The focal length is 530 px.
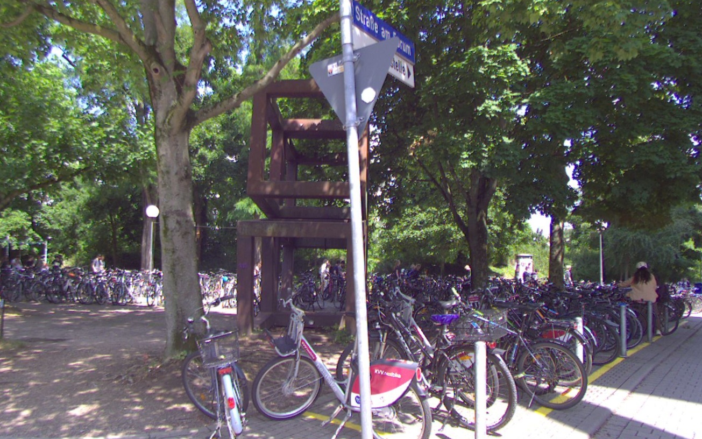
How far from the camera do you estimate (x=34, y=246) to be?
131 feet

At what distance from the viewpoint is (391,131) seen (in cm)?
1742

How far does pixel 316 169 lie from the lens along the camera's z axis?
15.3 m

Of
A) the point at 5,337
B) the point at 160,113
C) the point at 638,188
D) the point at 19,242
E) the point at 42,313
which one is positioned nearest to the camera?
the point at 160,113

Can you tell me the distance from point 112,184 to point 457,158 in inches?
369

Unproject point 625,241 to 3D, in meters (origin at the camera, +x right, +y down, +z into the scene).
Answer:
(19.99, 1.62, 41.61)

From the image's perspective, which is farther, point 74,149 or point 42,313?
point 42,313

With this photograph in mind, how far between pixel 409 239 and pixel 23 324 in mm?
23629

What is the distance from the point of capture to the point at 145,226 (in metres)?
29.7

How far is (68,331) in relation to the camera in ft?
34.2

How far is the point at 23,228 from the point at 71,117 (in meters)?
29.6

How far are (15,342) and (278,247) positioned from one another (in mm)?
5496

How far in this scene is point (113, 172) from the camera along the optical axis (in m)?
13.6

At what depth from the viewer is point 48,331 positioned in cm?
1033

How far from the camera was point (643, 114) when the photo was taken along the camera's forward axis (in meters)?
10.5

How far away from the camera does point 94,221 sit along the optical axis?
37.1 m

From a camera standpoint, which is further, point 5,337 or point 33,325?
point 33,325

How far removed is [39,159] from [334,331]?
26.7 feet

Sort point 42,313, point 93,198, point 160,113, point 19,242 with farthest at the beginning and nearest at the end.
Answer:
point 19,242
point 93,198
point 42,313
point 160,113

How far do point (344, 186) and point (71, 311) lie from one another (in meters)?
9.56

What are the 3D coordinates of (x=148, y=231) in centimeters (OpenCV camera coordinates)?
(-1160, 66, 2952)

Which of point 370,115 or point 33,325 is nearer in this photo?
point 370,115

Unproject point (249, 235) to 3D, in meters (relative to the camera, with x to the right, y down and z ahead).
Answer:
(-1.79, 0.26, 9.22)
